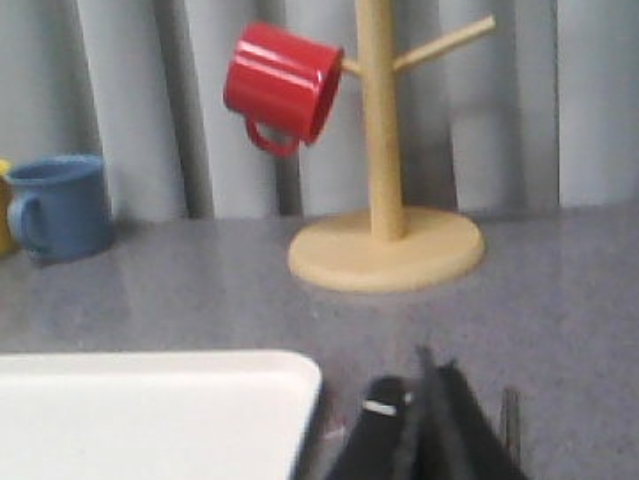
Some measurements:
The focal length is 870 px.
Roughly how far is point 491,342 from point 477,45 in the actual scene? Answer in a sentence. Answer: My estimate is 11.1 inches.
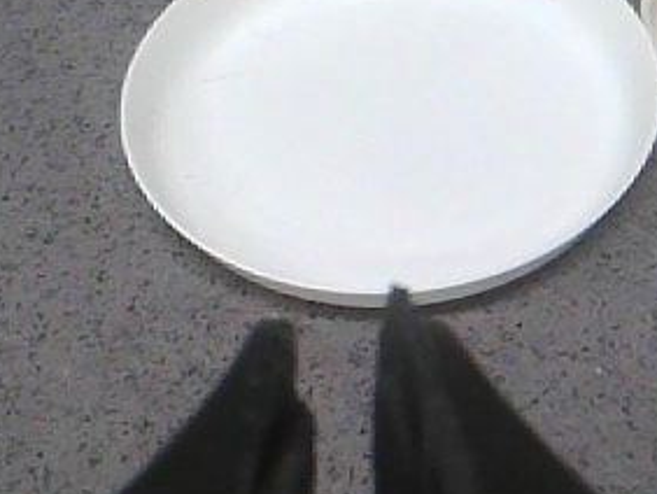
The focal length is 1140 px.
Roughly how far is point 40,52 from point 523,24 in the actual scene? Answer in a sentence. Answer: My estimate is 7.4 inches.
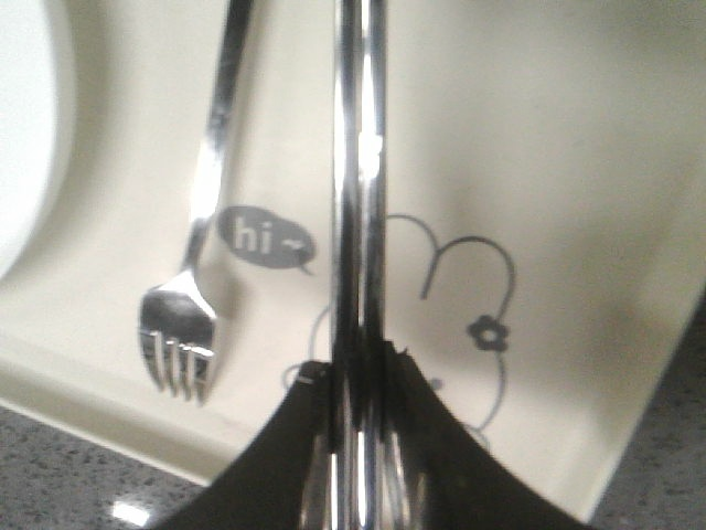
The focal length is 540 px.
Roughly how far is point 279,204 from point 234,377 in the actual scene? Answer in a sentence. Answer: My estimate is 2.4 inches.
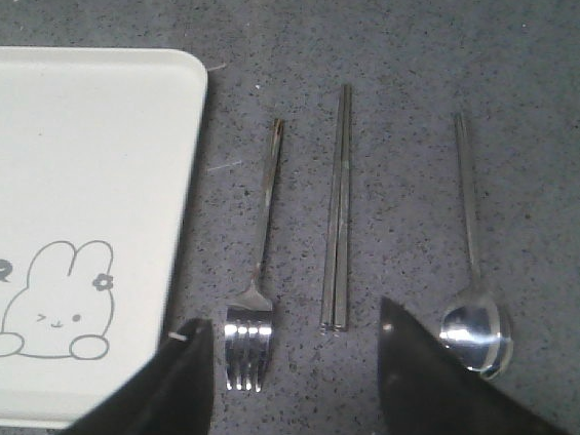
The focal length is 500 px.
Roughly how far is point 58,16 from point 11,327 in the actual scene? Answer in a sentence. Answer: My estimate is 10.9 inches.
